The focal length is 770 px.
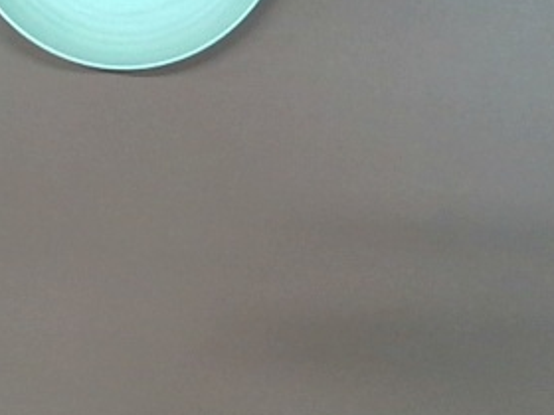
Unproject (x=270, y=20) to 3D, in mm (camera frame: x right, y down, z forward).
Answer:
(-6, -133, 550)

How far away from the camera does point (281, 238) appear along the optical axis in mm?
585

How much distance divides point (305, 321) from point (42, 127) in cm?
24.8

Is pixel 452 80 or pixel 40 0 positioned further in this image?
pixel 452 80

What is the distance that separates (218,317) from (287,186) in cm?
11.4

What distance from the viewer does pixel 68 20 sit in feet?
1.705

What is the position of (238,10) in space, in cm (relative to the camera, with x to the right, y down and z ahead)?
(-2.8, -13.6, 53.1)

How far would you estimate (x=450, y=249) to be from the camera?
0.608 meters

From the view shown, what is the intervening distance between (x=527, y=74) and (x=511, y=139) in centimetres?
4.8

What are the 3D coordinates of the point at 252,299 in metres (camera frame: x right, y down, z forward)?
(-0.021, 0.070, 0.592)

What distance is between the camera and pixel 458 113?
0.587 meters

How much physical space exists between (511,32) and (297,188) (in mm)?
189

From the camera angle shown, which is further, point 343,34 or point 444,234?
point 444,234

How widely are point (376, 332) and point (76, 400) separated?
241 mm

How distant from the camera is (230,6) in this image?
0.532 m

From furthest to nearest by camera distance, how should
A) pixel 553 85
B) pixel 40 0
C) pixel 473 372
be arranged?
pixel 473 372
pixel 553 85
pixel 40 0

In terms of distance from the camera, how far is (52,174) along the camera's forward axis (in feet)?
1.795

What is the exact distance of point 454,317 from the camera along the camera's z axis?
0.620 m

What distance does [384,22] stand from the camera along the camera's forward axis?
56.3 cm

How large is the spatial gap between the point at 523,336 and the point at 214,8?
1.145ft

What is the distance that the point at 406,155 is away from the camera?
1.926 ft

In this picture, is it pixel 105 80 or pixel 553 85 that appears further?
pixel 553 85

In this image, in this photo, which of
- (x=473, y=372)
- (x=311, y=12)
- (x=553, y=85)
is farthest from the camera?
(x=473, y=372)
